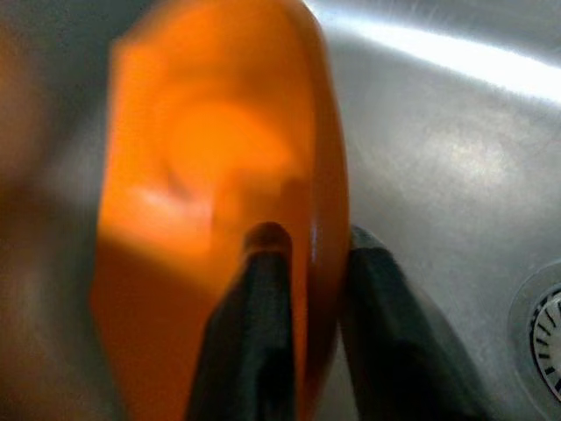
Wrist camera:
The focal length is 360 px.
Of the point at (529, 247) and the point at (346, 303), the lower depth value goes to the point at (346, 303).
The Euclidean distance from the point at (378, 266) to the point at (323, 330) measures 17 millimeters.
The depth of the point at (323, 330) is 72 millimeters.
